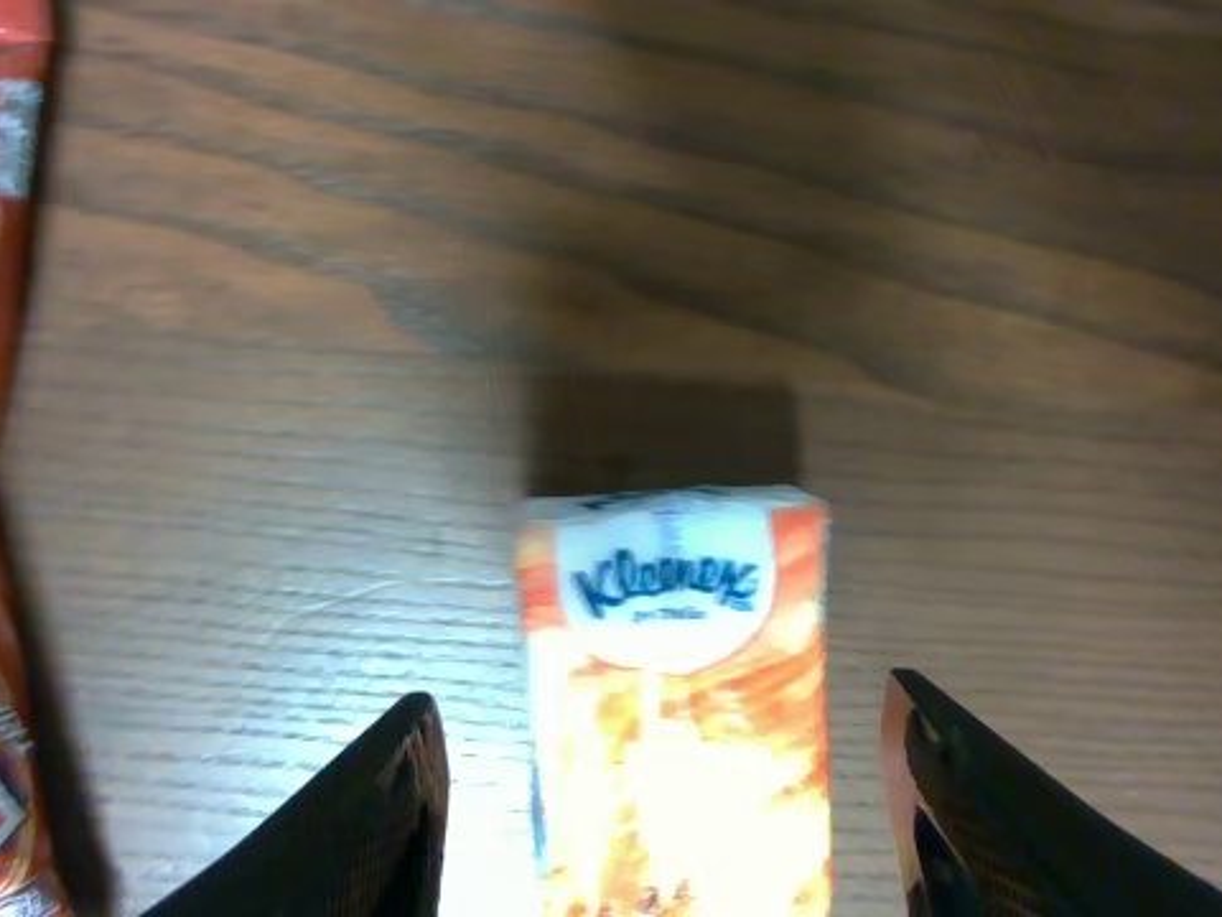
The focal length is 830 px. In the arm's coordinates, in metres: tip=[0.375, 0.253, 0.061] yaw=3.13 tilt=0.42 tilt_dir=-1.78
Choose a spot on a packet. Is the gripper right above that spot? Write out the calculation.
Packet: pixel (668, 574)
Spot straight below the gripper: (624, 684)
Gap right in the image ≈ 0.007 m
Gap up in the image ≈ 0.016 m
Image right, in the arm's axes = (cos(yaw), sin(yaw)) = (cos(3.13), sin(3.13)) = (-1.000, 0.012)
Image up, in the arm's axes = (-sin(yaw), cos(yaw)) = (-0.012, -1.000)
Move = gap right × image right + gap up × image up = 0.007 × (-1.000, 0.012) + 0.016 × (-0.012, -1.000) = (-0.007, -0.016) m
New position = tip + move = (0.375, 0.253) + (-0.007, -0.016) = (0.368, 0.237) m
Length of the move = √((-0.007)² + (-0.016)²) = 0.017 m
Lined up (within 0.02 m)? 0.017 < 0.02, so yes
